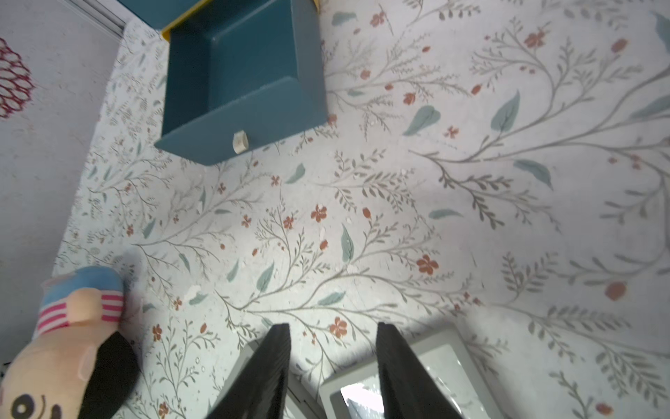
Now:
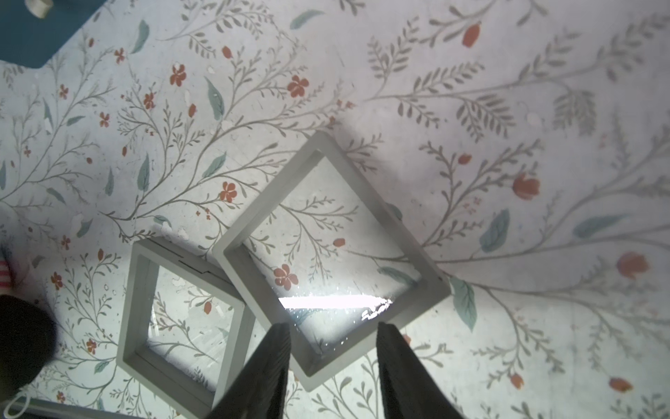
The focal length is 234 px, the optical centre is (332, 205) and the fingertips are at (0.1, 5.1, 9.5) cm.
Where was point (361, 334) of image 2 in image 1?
out of view
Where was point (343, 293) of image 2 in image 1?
out of view
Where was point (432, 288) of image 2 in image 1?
out of view
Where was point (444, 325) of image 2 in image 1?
out of view
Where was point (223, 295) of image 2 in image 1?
out of view
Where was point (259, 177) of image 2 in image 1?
[372, 328]
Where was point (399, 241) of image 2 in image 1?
out of view
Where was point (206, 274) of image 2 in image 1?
[303, 404]
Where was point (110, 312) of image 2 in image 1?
[192, 385]
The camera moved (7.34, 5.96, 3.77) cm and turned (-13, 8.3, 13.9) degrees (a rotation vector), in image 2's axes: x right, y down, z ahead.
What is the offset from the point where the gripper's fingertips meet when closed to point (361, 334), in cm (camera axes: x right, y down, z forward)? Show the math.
Same point in image 1: out of view, so can't triangulate
Estimated depth ≈ 14.6 cm
Right of the camera ≈ 1.8 cm
Down from the camera ≈ 7.5 cm
Offset = (right, down, depth) − fingertips = (1.8, 7.5, 14.6) − (0.1, 5.1, 9.5) = (1.7, 2.4, 5.1) cm
Would the fingertips close on that exact spot? no
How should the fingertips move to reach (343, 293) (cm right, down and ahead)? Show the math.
Same point in image 1: out of view, so can't triangulate
Estimated depth ≈ 15.9 cm
Right of the camera ≈ 0.7 cm
Down from the camera ≈ 5.6 cm
Offset = (right, down, depth) − fingertips = (0.7, 5.6, 15.9) − (0.1, 5.1, 9.5) = (0.6, 0.5, 6.4) cm
Would the fingertips close on that exact spot? no
